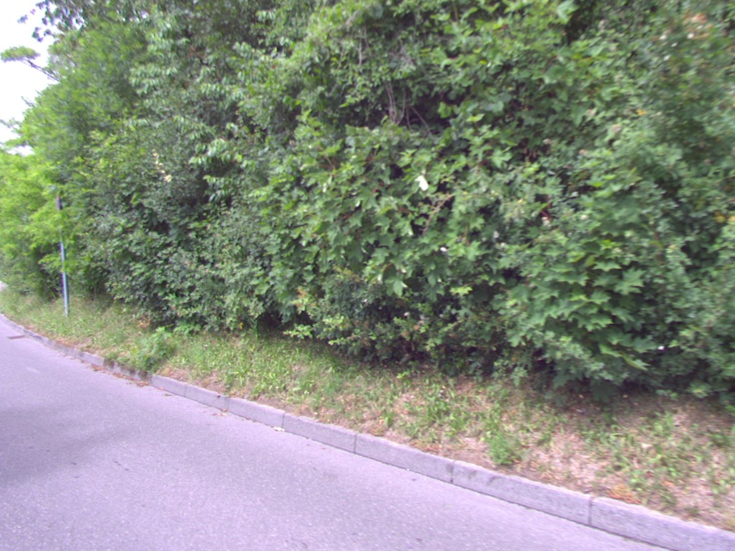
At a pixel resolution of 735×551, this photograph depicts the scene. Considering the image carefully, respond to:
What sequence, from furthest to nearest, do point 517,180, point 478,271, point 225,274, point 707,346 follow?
point 225,274
point 478,271
point 517,180
point 707,346

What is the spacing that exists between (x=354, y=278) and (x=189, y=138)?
3.83 m

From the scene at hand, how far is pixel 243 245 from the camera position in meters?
7.27

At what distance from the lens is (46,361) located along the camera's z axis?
31.7 feet

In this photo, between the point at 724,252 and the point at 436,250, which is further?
the point at 436,250

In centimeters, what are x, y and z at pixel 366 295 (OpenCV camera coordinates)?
(0, 17, 492)

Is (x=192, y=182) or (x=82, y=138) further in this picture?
(x=82, y=138)

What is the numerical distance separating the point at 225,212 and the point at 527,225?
16.0ft

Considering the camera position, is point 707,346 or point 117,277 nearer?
point 707,346

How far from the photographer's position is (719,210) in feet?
10.7

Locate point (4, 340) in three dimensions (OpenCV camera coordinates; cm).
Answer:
(-769, 133, 1268)

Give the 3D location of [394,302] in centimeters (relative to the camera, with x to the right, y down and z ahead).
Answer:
(24, 22, 497)

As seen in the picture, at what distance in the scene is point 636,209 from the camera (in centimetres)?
335

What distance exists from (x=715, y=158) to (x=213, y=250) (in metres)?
6.16

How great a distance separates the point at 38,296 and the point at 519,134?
1719 centimetres

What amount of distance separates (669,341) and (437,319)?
5.79ft

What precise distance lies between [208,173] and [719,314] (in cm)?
686

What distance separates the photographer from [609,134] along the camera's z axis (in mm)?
3889

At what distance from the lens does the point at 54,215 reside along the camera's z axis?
12.9 metres

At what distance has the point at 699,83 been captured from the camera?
126 inches

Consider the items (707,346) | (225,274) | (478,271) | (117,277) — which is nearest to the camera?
(707,346)

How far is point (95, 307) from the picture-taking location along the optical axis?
1178cm

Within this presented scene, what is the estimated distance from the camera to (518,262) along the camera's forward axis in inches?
148
